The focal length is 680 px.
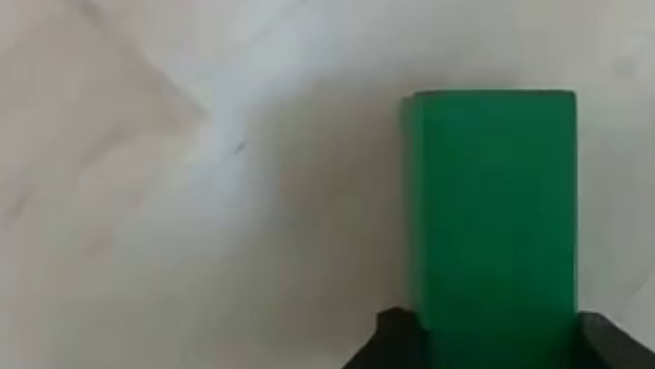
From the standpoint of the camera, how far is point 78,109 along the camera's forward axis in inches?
4.36

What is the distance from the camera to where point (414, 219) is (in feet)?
0.331

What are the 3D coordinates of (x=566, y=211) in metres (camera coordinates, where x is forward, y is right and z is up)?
(0.093, 0.034, -0.004)

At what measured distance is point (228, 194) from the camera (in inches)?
4.35

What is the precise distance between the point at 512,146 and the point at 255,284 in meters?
0.046

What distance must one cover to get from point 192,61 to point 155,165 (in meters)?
0.017

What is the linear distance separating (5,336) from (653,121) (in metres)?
0.109

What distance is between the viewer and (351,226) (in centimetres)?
11.0

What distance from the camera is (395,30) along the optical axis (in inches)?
4.31

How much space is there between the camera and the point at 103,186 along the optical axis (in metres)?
0.111

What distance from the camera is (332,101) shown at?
110 mm

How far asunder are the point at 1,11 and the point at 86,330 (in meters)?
0.049

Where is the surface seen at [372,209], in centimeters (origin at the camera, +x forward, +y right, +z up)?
(11.0, 0.8, -0.4)

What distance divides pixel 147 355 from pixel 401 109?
0.183 ft

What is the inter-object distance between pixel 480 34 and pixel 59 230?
0.237 ft

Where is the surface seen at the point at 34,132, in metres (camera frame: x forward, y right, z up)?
(0.111, -0.043, 0.007)

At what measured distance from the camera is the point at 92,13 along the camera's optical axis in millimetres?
110

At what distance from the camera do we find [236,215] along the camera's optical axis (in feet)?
0.363
